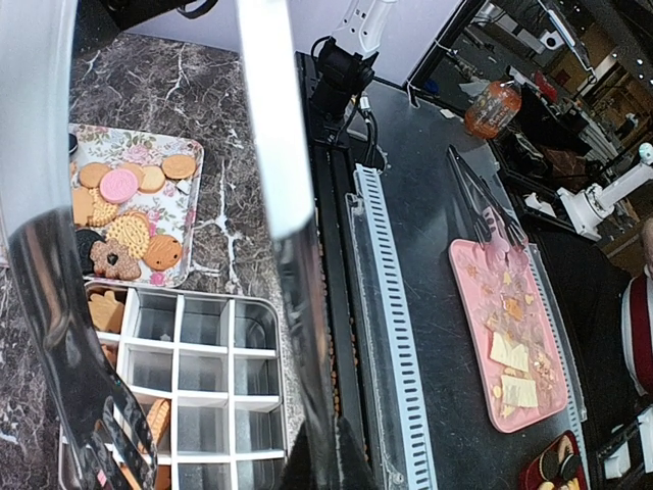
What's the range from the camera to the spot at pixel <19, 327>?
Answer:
9.6 inches
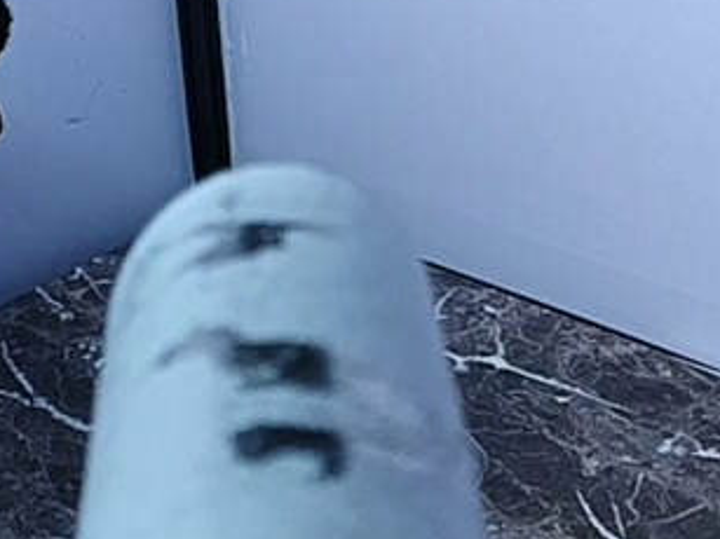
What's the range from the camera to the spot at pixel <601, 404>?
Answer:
20.3 inches
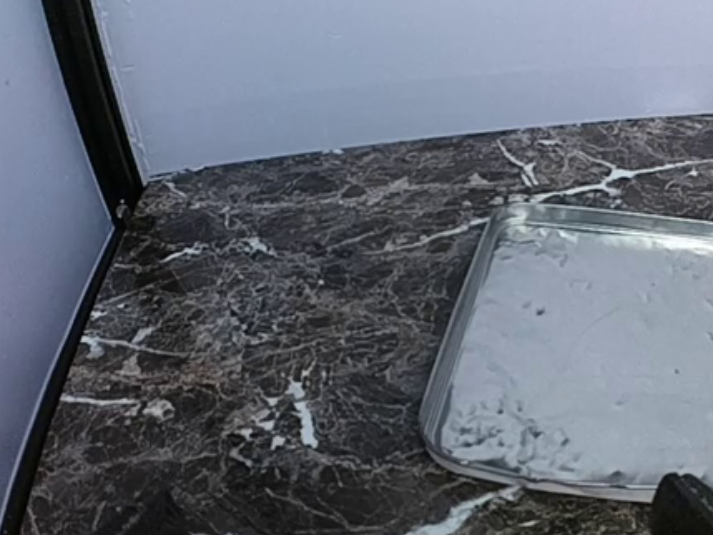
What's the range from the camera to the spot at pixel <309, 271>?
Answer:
12.8 inches
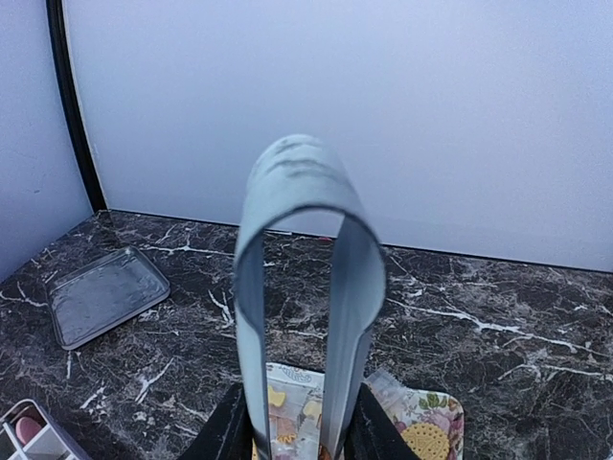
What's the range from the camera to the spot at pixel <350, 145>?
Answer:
19.0 inches
